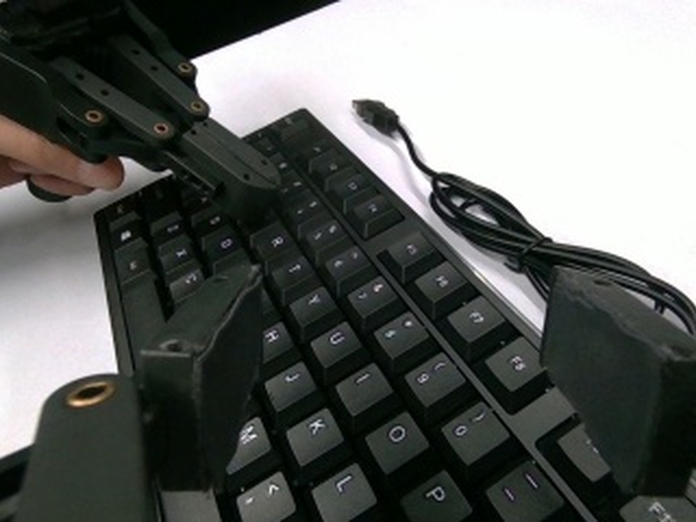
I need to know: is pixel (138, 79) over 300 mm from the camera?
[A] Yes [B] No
B
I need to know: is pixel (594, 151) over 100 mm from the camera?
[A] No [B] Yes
B
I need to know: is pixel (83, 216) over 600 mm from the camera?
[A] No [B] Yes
A
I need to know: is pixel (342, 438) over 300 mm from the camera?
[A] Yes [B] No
B
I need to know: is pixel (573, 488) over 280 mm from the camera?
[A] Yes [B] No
B
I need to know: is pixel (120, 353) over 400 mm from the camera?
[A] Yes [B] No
B
